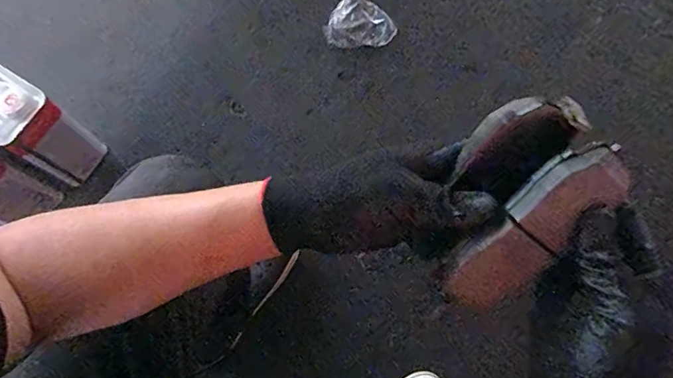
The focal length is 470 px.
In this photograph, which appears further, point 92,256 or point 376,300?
point 376,300

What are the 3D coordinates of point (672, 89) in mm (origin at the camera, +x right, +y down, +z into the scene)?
(797, -237, 1153)

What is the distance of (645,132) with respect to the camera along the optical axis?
46.34 inches

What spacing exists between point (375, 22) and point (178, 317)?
2.789 ft

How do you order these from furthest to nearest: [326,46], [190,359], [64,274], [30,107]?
[326,46]
[30,107]
[190,359]
[64,274]

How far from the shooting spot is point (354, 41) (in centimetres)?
104.9

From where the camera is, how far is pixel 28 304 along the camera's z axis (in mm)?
318

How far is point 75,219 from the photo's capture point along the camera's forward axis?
0.333 m

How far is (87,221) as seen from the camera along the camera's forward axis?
333 mm

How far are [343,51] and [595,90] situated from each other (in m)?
0.654

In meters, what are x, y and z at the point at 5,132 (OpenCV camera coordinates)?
(-0.515, -0.088, 0.720)

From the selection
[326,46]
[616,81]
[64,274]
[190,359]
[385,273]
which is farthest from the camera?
[616,81]

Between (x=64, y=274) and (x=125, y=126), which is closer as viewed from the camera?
(x=64, y=274)

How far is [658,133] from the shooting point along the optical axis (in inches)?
46.07

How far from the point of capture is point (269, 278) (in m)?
0.430

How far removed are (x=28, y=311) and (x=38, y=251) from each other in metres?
0.042

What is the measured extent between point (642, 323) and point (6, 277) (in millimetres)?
1243

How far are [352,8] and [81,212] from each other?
859 millimetres

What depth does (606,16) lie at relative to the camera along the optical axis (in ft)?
3.756

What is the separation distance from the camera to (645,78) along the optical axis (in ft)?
3.862

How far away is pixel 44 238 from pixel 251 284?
17.0 cm

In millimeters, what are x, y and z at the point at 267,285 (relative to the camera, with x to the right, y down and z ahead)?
(-64, 89, 429)

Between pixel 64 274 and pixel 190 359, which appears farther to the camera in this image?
pixel 190 359
